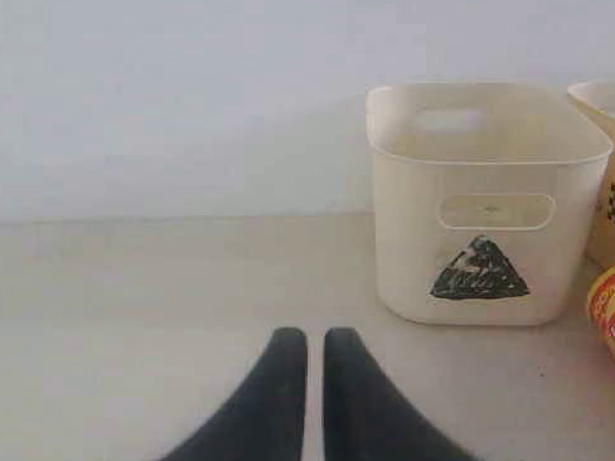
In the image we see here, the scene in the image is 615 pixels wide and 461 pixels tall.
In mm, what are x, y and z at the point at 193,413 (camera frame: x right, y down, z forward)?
(-76, 122, 416)

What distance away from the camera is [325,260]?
0.608 metres

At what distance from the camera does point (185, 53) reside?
60.9 centimetres

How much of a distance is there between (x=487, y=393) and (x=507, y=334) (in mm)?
75

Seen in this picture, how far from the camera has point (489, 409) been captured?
40.6 cm

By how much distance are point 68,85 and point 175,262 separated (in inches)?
8.15

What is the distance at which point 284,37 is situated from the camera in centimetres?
60.0

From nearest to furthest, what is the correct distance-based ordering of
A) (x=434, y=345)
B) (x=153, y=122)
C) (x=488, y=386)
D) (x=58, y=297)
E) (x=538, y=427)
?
(x=538, y=427)
(x=488, y=386)
(x=434, y=345)
(x=58, y=297)
(x=153, y=122)

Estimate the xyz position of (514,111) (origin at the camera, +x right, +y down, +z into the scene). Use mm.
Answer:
(204, -117, 609)

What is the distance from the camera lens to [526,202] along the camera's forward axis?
0.445 metres

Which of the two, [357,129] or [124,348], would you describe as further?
[357,129]

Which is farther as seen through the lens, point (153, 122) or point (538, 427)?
point (153, 122)

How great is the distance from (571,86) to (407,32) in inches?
6.42

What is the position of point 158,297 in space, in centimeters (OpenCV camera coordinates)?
(-13.3, 6.0, 55.6)

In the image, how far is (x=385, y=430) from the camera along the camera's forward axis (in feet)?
0.259

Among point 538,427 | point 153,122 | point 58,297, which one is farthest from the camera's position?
point 153,122

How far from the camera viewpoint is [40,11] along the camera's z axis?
1.943 ft

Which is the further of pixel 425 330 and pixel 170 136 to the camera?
pixel 170 136

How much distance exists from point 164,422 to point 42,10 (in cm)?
40.8

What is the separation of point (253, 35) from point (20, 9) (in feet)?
0.712

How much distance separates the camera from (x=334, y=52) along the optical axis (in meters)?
0.606

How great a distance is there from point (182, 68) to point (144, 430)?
359 millimetres

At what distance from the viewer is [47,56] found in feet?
2.010
